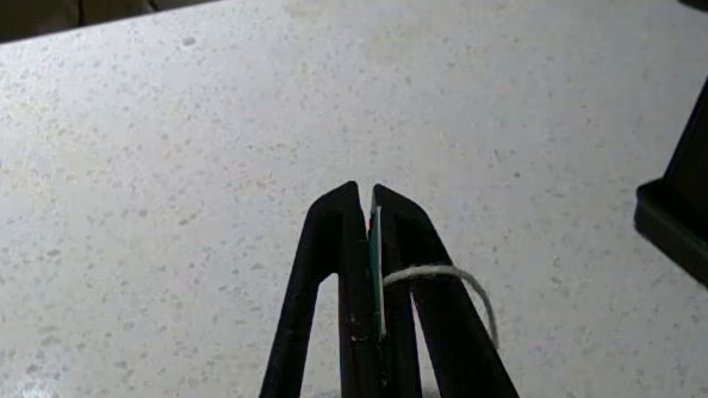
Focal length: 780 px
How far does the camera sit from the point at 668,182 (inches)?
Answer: That's 12.9 in.
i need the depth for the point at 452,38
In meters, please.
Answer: I'd say 0.454 m.
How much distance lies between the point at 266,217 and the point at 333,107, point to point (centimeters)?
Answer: Around 8.9 cm.
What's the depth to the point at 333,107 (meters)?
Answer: I'd estimate 0.395 m.
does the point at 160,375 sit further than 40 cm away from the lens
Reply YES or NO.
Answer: NO
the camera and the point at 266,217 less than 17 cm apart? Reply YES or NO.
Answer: NO
